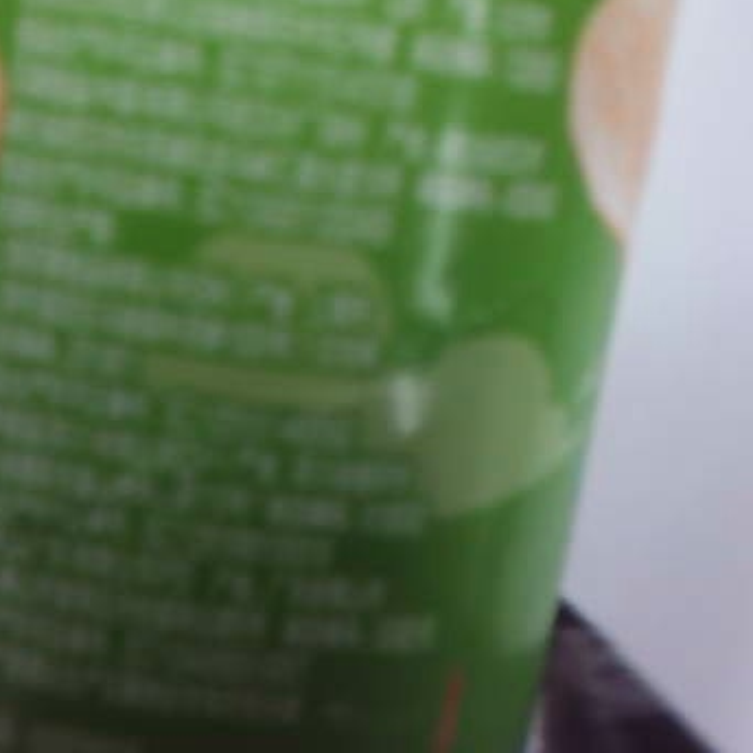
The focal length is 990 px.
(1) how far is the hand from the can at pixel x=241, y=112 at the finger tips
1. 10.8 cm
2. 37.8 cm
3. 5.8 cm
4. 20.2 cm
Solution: 3
